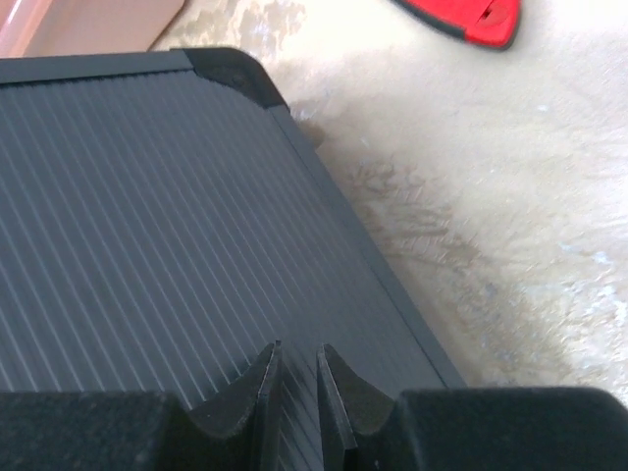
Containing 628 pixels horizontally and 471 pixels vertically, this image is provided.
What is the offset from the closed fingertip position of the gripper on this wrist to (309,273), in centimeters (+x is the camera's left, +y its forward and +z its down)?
(-0.3, 3.0, -2.2)

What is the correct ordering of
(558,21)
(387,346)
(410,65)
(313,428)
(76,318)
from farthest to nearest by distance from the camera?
1. (410,65)
2. (558,21)
3. (387,346)
4. (313,428)
5. (76,318)

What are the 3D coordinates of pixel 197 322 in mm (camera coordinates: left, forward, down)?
(41, 148, 30)

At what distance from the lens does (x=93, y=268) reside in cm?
14.0

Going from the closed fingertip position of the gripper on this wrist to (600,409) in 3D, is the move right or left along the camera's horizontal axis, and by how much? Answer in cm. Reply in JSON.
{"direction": "right", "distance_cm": 2.8}

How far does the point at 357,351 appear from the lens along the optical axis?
0.168m

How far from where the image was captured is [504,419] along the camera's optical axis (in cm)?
3.3

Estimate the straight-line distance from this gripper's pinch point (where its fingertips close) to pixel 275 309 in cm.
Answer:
2.2

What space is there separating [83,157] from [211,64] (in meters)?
0.080

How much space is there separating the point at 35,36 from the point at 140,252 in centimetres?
23.6

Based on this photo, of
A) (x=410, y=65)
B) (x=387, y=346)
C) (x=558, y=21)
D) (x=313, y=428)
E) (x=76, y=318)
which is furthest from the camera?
(x=410, y=65)

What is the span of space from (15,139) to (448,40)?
0.223m

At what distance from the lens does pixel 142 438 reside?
0.102 ft

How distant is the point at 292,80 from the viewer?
0.305m

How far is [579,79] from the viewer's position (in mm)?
217

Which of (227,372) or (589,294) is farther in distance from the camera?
(589,294)

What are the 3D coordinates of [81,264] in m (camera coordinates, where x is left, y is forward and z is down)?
(0.077, 0.139, 0.010)

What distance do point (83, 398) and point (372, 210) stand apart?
0.263 meters

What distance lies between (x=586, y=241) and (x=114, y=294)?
22.8 centimetres

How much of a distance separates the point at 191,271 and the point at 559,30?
8.49 inches

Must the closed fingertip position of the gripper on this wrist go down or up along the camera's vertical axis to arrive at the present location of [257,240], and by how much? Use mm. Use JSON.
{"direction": "up", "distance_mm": 36}

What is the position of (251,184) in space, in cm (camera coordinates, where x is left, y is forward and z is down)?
(2.7, 18.3, -2.2)

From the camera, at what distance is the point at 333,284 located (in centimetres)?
17.7

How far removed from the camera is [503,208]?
24.5 cm

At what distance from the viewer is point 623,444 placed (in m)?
0.031

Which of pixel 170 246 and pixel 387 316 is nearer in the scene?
pixel 170 246

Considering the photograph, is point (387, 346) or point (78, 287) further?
point (387, 346)
